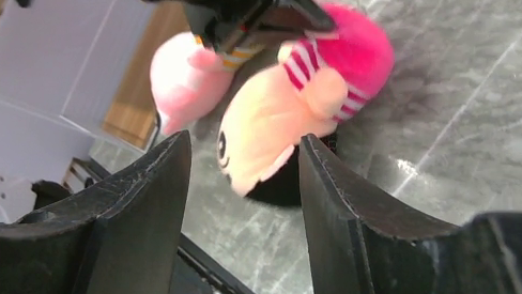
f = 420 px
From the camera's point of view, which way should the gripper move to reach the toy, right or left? right
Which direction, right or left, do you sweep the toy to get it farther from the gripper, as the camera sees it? right
